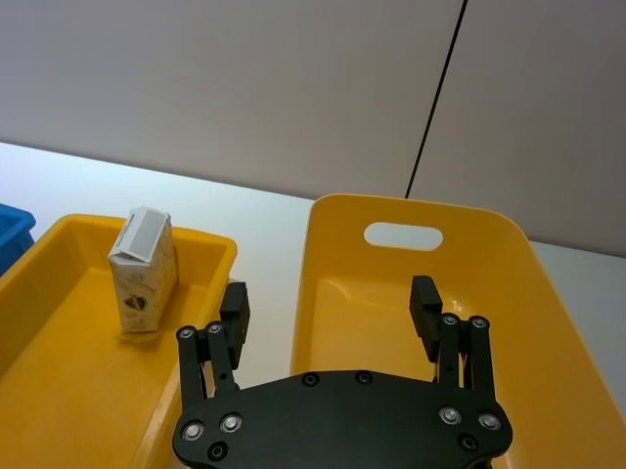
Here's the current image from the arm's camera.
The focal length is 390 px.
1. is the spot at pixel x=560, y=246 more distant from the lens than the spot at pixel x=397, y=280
yes
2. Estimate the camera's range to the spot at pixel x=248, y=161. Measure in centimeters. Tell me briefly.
Maybe 54.4 centimetres.
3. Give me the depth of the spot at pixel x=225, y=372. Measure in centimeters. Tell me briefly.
13.4 centimetres.
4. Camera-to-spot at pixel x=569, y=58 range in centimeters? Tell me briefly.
Close to 39.2 centimetres.
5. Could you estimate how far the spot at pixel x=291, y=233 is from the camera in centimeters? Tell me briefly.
Maybe 49.9 centimetres.
